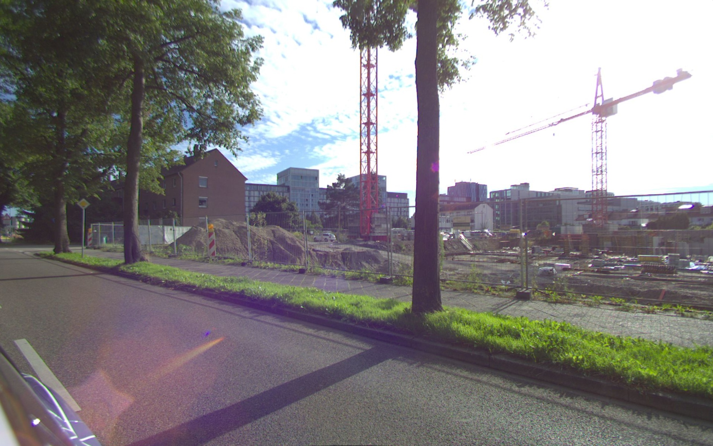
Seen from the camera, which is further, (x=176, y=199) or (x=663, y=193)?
(x=176, y=199)

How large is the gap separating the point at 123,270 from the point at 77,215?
4117 centimetres

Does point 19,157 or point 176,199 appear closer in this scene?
point 19,157

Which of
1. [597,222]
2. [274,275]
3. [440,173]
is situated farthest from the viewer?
[597,222]

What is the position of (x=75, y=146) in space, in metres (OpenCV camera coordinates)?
(-14.95, -3.97, 20.14)

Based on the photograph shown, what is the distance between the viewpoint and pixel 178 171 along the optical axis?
49.0 metres

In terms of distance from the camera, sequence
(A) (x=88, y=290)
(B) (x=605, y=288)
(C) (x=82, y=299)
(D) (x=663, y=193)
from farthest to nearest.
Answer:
(B) (x=605, y=288) > (A) (x=88, y=290) > (C) (x=82, y=299) > (D) (x=663, y=193)

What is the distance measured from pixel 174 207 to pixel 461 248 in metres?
54.2

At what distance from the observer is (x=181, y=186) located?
4910 cm

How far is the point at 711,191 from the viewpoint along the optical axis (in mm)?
5779

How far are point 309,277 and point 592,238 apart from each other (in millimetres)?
79547

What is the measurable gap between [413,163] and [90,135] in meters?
22.0

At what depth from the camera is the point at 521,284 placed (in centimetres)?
806

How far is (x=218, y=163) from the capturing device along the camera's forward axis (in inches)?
2083

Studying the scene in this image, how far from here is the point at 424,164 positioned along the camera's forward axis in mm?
5402

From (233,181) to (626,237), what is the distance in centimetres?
6909

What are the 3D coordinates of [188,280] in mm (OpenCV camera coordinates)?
(-4464, 1557, 10154)

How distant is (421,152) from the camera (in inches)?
214

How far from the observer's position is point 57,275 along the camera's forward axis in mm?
12539

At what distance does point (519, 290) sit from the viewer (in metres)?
8.10

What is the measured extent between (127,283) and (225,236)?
20219 millimetres

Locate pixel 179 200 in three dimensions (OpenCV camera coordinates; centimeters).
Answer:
(-2302, -277, 4962)

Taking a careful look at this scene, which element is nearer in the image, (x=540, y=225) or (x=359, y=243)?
(x=540, y=225)
